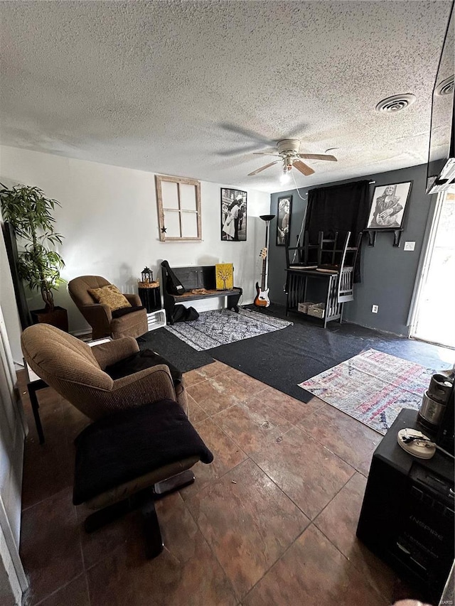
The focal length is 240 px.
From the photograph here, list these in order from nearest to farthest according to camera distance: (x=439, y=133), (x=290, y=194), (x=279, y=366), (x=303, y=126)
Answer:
(x=439, y=133), (x=303, y=126), (x=279, y=366), (x=290, y=194)

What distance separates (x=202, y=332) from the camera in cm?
358

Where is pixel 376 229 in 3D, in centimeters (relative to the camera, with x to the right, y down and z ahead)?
(216, -106, 354)

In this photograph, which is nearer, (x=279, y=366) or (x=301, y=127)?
(x=301, y=127)

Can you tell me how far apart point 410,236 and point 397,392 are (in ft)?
7.38

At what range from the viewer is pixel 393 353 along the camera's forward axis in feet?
9.70

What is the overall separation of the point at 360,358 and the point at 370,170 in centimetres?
261

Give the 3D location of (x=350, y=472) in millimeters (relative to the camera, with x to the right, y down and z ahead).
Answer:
(729, 1006, 1450)

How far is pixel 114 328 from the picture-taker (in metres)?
2.75

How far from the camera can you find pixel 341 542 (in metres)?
1.11

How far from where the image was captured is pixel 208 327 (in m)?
3.83

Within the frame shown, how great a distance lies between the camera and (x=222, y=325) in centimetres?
392

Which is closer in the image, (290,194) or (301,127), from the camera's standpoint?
(301,127)

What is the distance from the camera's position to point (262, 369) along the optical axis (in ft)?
8.45

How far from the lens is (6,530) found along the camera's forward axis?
2.87 ft

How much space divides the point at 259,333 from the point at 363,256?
2.04m

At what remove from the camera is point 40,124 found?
2.14 m

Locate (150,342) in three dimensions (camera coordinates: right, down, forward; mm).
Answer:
(-1021, 517, 3229)

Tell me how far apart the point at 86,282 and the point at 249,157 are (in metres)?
2.55

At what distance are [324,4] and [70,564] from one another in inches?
102

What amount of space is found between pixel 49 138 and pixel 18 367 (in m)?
2.37

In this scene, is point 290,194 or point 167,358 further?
point 290,194

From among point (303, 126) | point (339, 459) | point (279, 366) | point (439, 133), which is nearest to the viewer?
point (439, 133)
